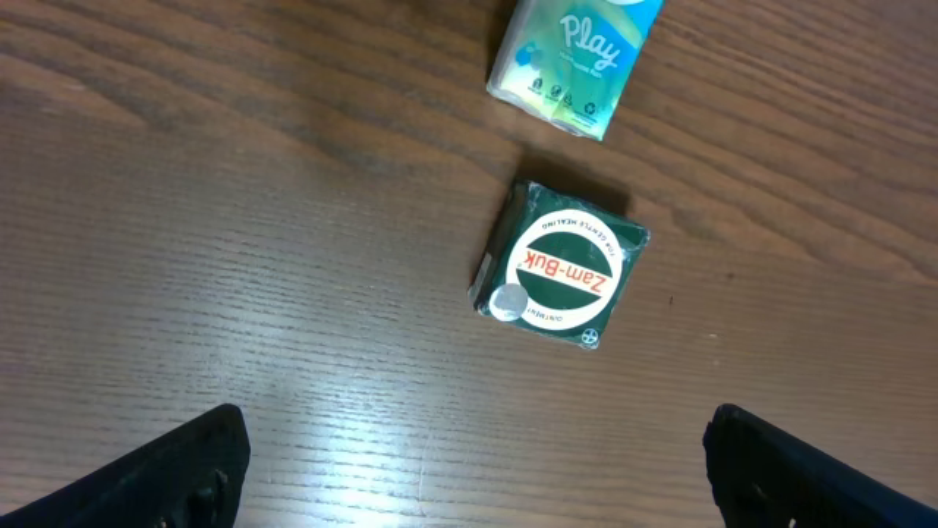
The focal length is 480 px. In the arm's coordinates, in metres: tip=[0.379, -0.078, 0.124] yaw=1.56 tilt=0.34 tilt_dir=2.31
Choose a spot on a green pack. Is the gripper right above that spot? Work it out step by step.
Green pack: pixel (564, 248)
Going straight down, the gripper lands at: (398, 275)
Gap right in the picture ≈ 0.071 m
Gap up in the picture ≈ 0.015 m
Picture right, in the arm's axes = (cos(yaw), sin(yaw)) = (cos(1.56), sin(1.56)) = (0.011, 1.000)
Picture up, in the arm's axes = (-sin(yaw), cos(yaw)) = (-1.000, 0.011)
Move = gap right × picture right + gap up × picture up = 0.071 × (0.011, 1.000) + 0.015 × (-1.000, 0.011) = (-0.014, 0.071) m
Target = tip + move = (0.379, -0.078) + (-0.014, 0.071) = (0.365, -0.007) m
Length of the move = √((-0.014)² + 0.071²) = 0.072 m
Lined up (within 0.02 m)? 0.072 ≥ 0.02, so no
